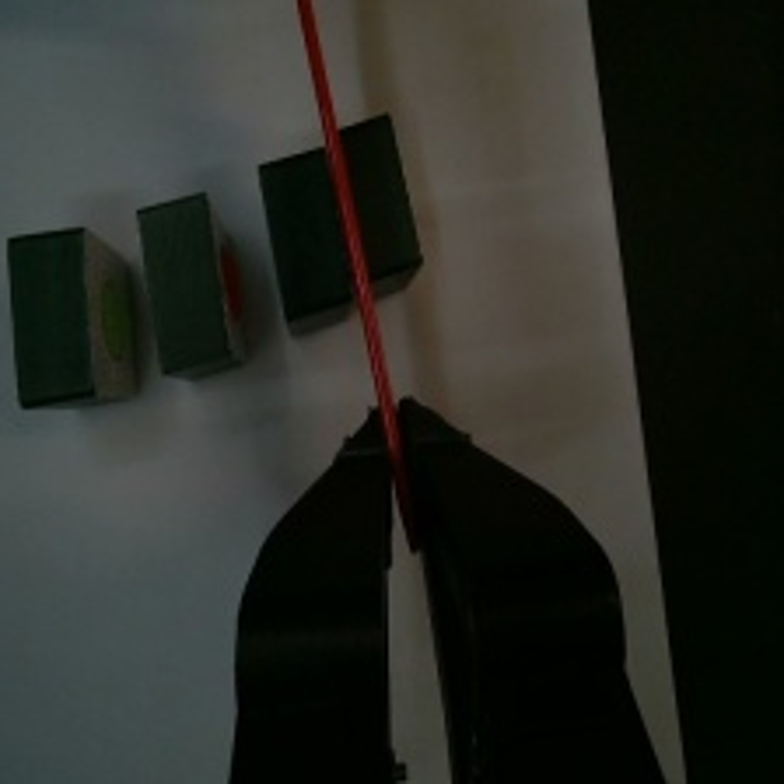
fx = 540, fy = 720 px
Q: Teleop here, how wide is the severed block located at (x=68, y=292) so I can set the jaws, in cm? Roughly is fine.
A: 3 cm
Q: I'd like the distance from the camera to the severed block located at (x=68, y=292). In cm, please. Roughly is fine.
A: 14 cm
